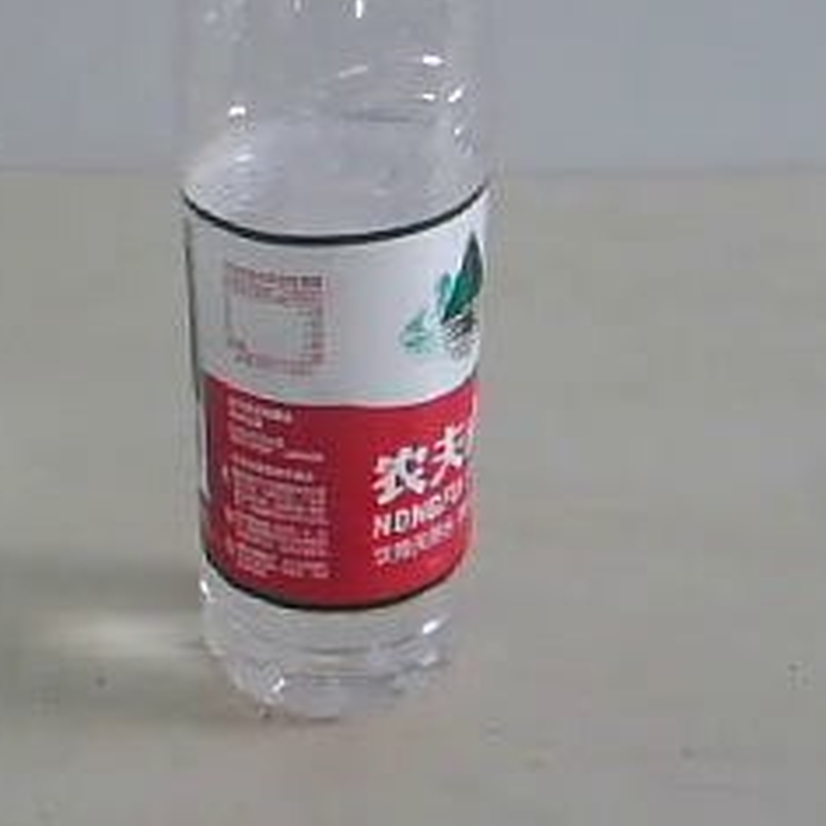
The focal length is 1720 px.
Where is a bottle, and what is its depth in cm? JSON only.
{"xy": [330, 85], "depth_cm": 33.5}
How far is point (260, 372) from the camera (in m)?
0.360
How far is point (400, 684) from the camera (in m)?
0.410
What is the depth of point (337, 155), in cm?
33.7
